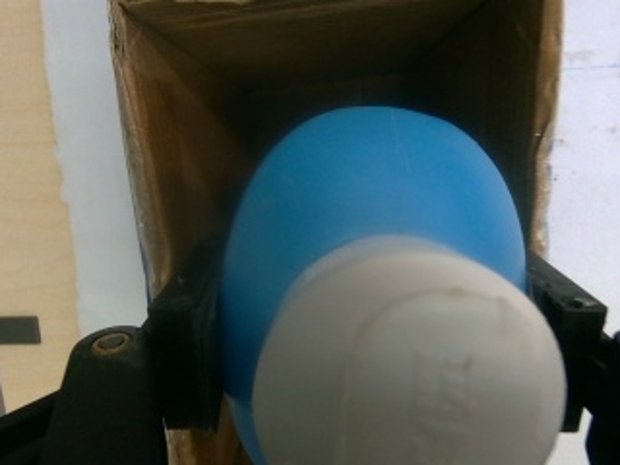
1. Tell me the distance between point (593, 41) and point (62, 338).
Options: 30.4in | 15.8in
15.8in
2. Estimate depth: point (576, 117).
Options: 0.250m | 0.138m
0.250m
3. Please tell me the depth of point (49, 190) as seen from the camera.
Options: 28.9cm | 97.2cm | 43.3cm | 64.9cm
28.9cm
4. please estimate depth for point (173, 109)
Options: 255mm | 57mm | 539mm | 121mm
121mm
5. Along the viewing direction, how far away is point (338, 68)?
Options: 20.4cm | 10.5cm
20.4cm
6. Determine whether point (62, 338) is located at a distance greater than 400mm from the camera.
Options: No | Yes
No
